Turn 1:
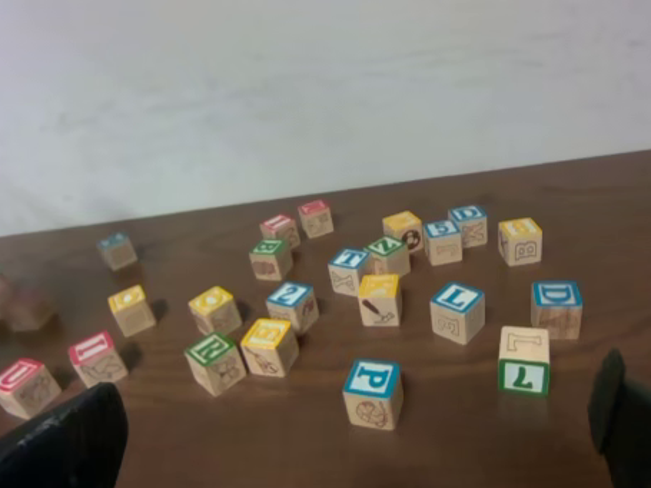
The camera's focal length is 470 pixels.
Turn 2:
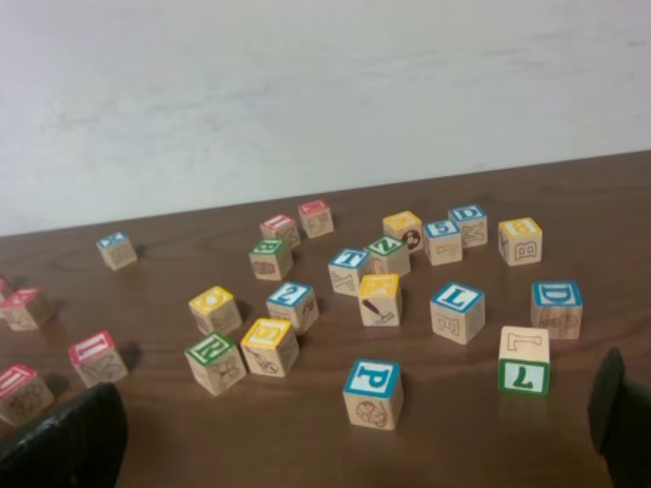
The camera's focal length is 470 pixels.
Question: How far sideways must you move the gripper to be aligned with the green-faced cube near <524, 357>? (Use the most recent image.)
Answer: Looks like 10.3 cm right.

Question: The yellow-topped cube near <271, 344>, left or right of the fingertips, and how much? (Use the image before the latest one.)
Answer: 6.1 cm left, more or less.

